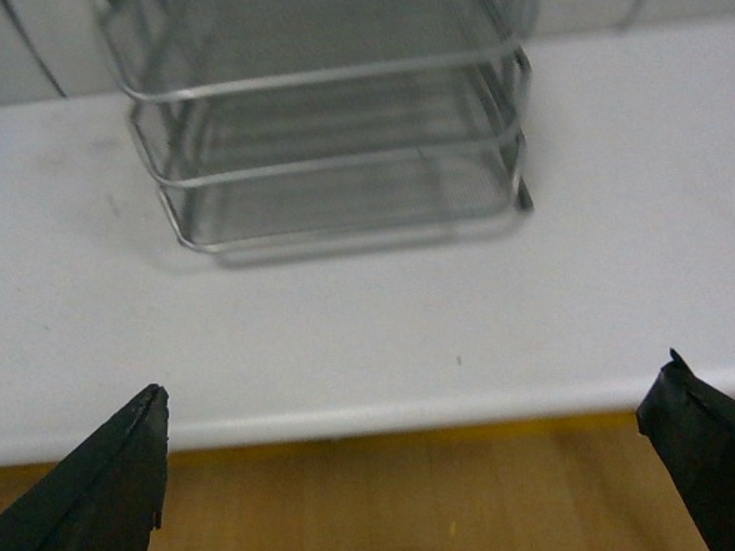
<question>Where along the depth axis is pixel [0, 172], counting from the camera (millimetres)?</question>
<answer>Looks like 591 millimetres.</answer>
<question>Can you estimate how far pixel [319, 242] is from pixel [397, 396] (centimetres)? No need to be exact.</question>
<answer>It's about 16 centimetres.</answer>
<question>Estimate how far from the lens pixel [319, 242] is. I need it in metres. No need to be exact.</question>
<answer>About 0.48 metres from the camera.</answer>
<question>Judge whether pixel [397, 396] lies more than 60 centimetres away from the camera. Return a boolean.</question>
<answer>false</answer>
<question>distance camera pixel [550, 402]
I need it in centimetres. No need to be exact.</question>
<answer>It's roughly 36 centimetres from the lens.</answer>
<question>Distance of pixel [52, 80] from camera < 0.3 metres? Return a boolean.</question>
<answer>false</answer>
